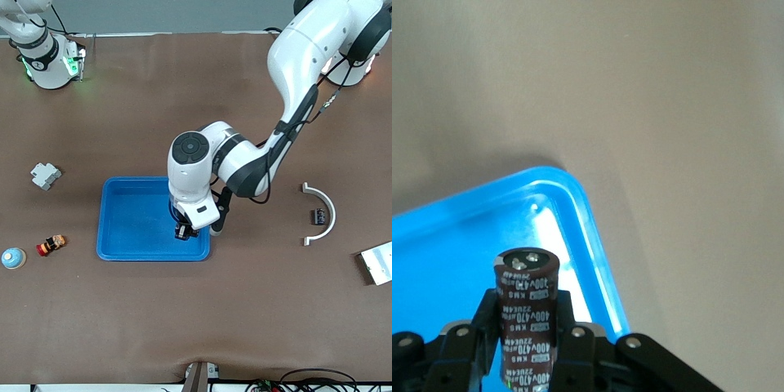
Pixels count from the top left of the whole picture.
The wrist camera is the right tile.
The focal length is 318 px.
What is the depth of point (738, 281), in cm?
32.5
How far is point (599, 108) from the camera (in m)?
0.272
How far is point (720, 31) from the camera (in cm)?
27.9
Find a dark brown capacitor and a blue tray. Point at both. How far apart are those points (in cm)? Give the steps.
Dark brown capacitor: at (527, 310), depth ≈ 13.3 cm
Blue tray: at (587, 225), depth ≈ 25.2 cm
Difference in the image plane ≈ 4.8 cm
Depth difference = 25.2 − 13.3 = 11.9 cm
Total distance = √(difference in the image plane² + depth difference²) = √(4.8² + 11.9²) = 12.8 cm
